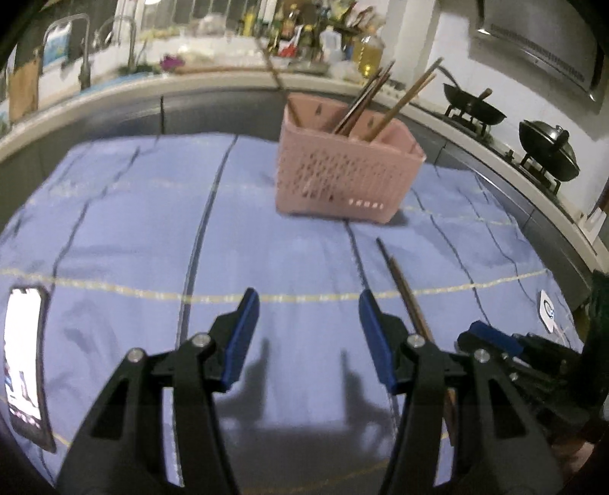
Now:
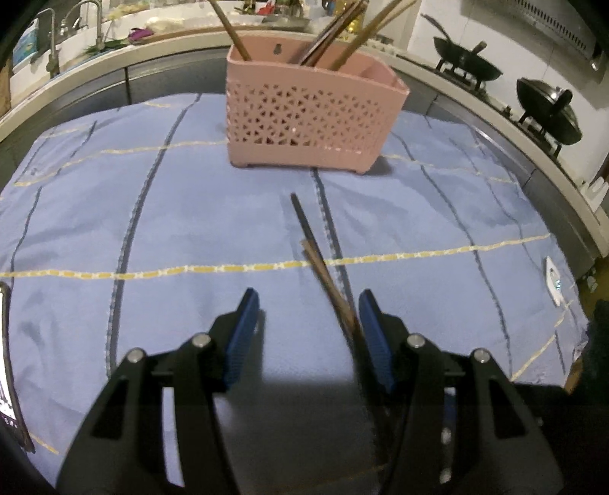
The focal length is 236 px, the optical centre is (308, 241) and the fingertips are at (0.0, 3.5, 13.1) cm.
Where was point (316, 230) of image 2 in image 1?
[350, 271]
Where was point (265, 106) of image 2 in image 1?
[311, 168]
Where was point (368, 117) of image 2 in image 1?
[392, 180]
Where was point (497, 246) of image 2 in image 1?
[494, 283]
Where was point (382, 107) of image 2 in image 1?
[404, 172]
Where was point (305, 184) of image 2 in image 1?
[339, 233]
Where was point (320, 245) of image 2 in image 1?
[354, 283]
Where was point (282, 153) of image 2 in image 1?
[321, 206]
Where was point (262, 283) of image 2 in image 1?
[310, 312]
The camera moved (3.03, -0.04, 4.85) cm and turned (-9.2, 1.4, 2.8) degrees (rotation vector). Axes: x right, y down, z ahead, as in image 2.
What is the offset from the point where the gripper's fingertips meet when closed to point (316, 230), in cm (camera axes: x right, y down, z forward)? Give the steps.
Match in image 1: (350, 271)
Lens distortion: small
With the camera's turn undone = (350, 271) rotated by (9.2, -1.4, -2.8) degrees = (344, 231)
Disparity in x = 344 - 316 = 28 px
Pixels from centre = 344 - 308 = 36 px
Depth = (focal length × move right - pixels from centre × move ahead) / disparity = (236 × 3.03 - 36 × 4.85) / 28 = (715.08 - 174.6) / 28 = 540.48 / 28 = 19.3 cm
Right of the camera = (x - centre x) × depth / focal length = (316 - 308) × 19.3 / 236 = 0.7 cm
Down from the camera = (y - centre y) × depth / focal length = (230 - 241) × 19.3 / 236 = -0.9 cm
From the fingertips = (right, down, depth) - fingertips = (0.7, -0.9, 19.3) - (0.0, 3.5, 13.1) = (0.7, -4.4, 6.2) cm
Between the fingers? no
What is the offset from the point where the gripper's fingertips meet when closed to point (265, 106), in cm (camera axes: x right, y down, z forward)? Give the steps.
Match in image 1: (311, 168)
Lens distortion: too large to triangulate
Estimated depth ≈ 16.7 cm
Right of the camera ≈ -3.5 cm
Down from the camera ≈ -10.9 cm
From the fingertips = (right, down, depth) - fingertips = (-3.5, -10.9, 16.7) - (0.0, 3.5, 13.1) = (-3.5, -14.4, 3.6) cm
Between the fingers? no
